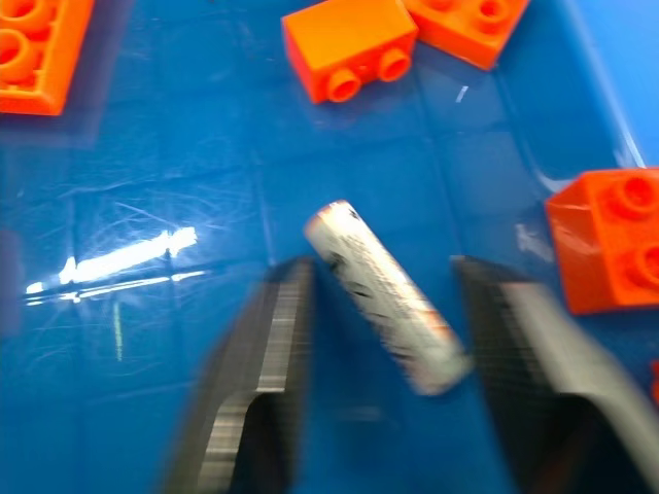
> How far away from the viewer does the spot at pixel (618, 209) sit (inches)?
3.6 in
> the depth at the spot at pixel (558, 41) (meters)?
0.122 m
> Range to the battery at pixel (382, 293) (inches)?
3.8 in
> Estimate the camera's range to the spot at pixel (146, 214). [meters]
0.114 m
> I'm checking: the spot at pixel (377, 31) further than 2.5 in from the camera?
Yep
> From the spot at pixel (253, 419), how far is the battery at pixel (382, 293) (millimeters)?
47 mm
